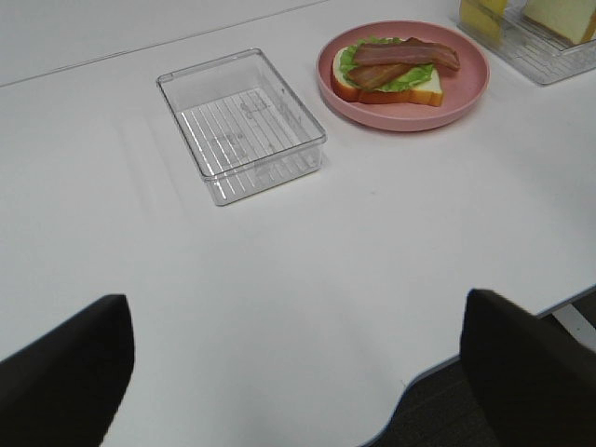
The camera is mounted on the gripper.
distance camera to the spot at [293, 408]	0.341 m
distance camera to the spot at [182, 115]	0.575 m
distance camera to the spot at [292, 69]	0.629 m
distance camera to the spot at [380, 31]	0.638 m
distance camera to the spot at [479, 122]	0.541 m
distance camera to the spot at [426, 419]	1.008 m
